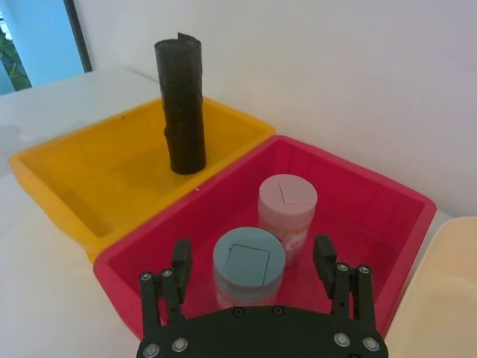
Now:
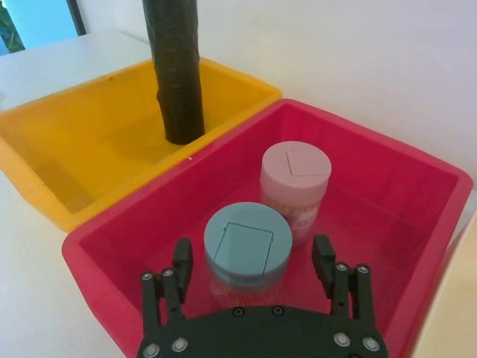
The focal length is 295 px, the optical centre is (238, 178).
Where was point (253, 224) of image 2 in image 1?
[253, 245]
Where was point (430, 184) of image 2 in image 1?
[402, 209]
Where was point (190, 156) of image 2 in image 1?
[197, 188]
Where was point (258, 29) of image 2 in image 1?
[252, 71]
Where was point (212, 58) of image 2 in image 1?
[212, 97]
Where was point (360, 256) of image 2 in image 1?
hidden
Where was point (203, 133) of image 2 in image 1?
[205, 164]
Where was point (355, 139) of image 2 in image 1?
[338, 170]
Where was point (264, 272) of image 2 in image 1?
[263, 284]
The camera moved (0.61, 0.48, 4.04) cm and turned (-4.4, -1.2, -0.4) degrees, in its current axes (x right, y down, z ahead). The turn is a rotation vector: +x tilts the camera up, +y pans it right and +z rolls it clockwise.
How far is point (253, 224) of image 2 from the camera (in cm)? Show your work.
In image 1: (253, 245)
Lens distortion: small
With the camera's turn undone = (253, 245) rotated by (4.4, 1.2, 0.4) degrees = (259, 222)
Parallax in x = 259 - 253 = 6 px, too small to triangulate
Depth by eye ≈ 17.3 cm
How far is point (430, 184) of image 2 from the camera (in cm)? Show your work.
In image 1: (402, 209)
Lens distortion: small
With the camera's turn undone = (402, 209) rotated by (4.4, 1.2, 0.4) degrees = (409, 188)
Parallax in x = 409 - 430 = -21 px
Pixels from centre = 409 - 238 = 171 px
Depth = (focal length × move right - pixels from centre × move ahead) / parallax = (295 × 0.61 - 171 × 4.04) / (-21) = (179.95 - 690.84) / (-21) = -510.89 / (-21) = 24.3 cm
